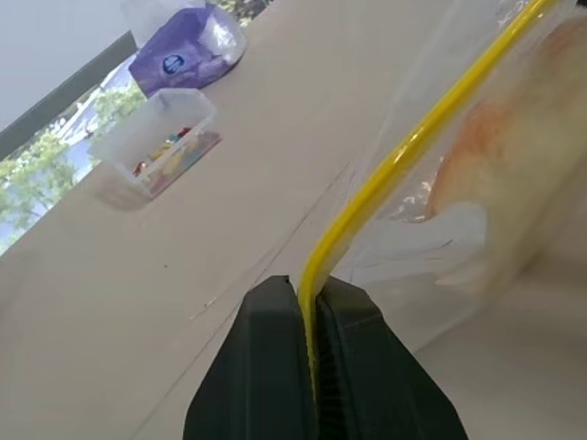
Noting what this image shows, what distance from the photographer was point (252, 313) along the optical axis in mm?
76

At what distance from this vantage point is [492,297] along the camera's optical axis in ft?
0.619

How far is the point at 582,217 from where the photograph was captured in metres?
0.198

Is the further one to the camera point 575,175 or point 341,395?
point 575,175

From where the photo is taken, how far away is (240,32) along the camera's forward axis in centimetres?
52.5

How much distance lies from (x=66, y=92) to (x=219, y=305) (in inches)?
24.01

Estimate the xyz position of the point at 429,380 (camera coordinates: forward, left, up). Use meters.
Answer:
(0.069, -0.017, -0.021)

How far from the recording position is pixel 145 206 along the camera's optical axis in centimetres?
42.1

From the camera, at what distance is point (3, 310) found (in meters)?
0.403

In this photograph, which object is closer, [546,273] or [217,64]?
[546,273]

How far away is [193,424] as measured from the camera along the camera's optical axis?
64 millimetres

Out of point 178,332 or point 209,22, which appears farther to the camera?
point 209,22

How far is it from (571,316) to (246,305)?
134 millimetres

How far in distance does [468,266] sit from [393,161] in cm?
11.4

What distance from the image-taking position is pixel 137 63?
19.45 inches

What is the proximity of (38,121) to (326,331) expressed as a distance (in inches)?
30.30

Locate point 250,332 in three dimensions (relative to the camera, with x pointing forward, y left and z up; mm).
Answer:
(73, 6, -16)
